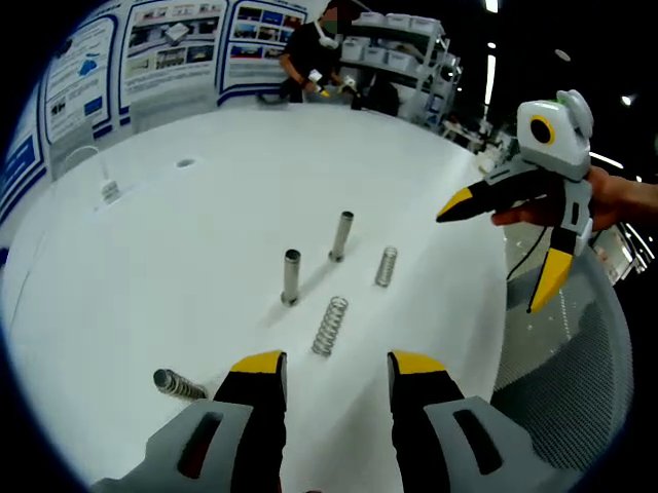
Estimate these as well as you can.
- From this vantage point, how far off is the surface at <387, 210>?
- That's 0.333 metres.
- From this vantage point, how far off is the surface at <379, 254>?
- That's 0.257 metres.
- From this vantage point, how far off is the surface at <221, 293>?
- That's 0.178 metres.
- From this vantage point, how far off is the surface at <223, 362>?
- That's 0.136 metres.
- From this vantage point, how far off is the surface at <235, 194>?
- That's 0.289 metres.
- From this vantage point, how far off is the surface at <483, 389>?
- That's 0.146 metres.
